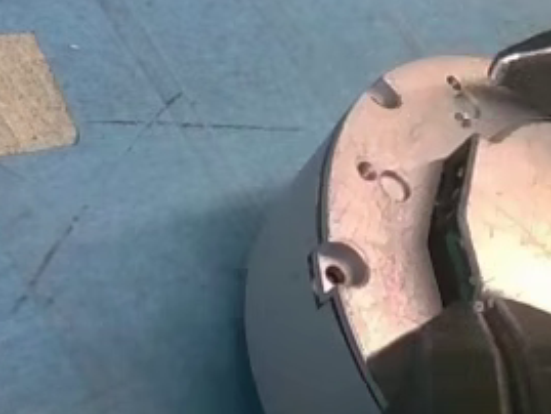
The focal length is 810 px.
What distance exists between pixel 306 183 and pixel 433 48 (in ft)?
0.353

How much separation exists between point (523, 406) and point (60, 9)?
12.1 centimetres

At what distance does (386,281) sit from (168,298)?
4.0 centimetres

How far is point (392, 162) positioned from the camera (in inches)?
4.74

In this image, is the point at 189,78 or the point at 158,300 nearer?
the point at 158,300

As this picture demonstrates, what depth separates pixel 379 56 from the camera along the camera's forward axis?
20.0 centimetres

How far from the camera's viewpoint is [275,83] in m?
0.175

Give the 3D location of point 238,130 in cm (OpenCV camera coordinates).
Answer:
(-0.7, -1.5, 16.1)

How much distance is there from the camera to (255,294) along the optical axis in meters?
0.126

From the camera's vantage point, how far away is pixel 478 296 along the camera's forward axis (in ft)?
0.353

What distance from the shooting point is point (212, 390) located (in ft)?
0.407

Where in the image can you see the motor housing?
(420,306)

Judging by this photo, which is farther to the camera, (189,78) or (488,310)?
(189,78)

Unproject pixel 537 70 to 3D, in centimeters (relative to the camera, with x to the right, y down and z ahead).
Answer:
(4.4, -2.3, 13.5)

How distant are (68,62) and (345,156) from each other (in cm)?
6.0

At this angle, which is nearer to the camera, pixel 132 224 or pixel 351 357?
pixel 351 357

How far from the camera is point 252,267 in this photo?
132mm

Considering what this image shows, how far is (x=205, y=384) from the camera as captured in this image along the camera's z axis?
124mm
